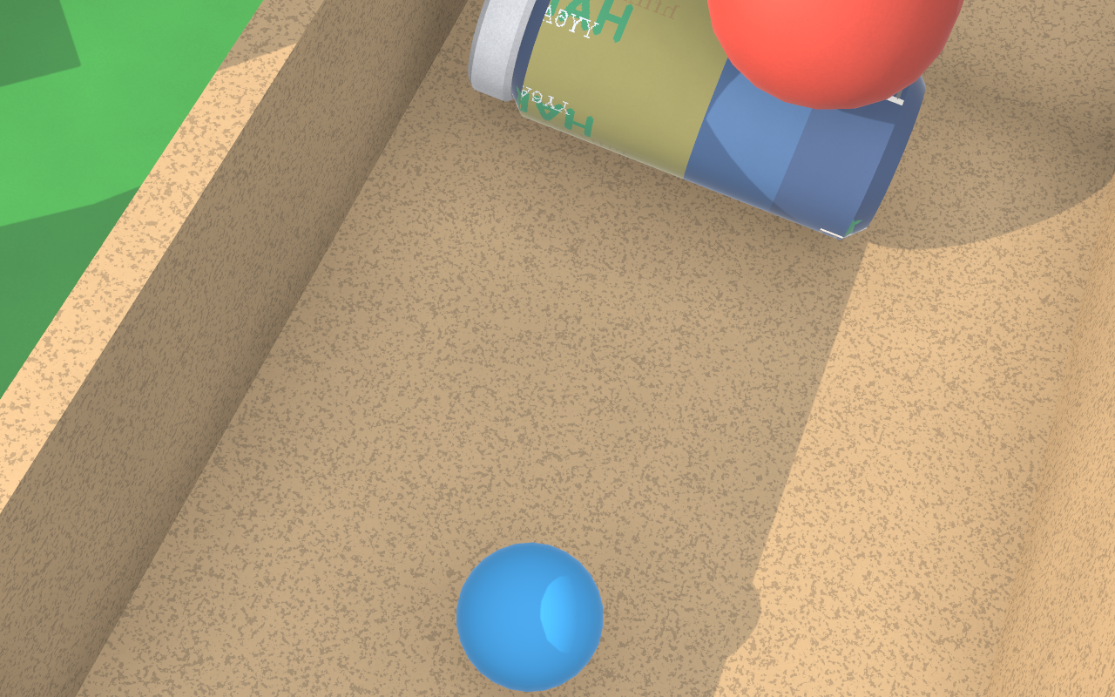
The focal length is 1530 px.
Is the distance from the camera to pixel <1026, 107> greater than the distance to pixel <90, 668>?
Yes
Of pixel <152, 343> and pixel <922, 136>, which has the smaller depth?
pixel <152, 343>
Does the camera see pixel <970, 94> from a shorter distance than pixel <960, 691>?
No
